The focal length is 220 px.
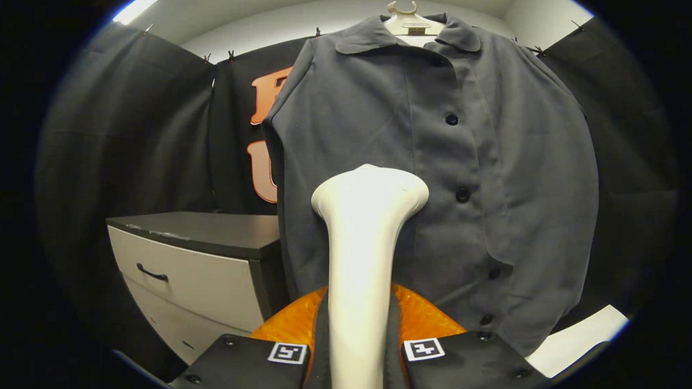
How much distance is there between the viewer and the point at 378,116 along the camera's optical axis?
24.1 centimetres

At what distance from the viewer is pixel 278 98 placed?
26.0 centimetres

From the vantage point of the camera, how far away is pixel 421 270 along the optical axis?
0.705ft

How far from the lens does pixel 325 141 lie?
251 millimetres

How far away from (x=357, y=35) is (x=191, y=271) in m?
0.49

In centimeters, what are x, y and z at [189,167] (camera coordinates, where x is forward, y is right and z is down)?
(86.9, -75.2, -14.6)

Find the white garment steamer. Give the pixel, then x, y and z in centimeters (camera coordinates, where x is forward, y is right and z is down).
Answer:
(360,267), at (11.8, 0.8, 4.7)

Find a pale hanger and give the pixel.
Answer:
[410, 21]

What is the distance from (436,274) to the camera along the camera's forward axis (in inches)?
8.25

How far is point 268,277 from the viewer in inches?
10.01

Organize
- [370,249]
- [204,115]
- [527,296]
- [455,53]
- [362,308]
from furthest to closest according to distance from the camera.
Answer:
[204,115] → [455,53] → [527,296] → [370,249] → [362,308]

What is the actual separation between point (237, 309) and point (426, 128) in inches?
14.60

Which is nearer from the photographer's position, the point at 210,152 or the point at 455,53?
the point at 455,53

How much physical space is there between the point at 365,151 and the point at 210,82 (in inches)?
50.56

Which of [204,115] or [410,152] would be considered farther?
[204,115]

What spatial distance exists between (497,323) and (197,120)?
134.6 cm

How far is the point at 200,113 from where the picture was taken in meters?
0.92

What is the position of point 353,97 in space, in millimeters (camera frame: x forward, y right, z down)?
(249, 8, -136)

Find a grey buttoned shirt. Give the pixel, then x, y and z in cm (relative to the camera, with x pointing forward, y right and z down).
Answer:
[445,172], at (21.7, 10.5, -2.7)

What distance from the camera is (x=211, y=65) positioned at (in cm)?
93.5
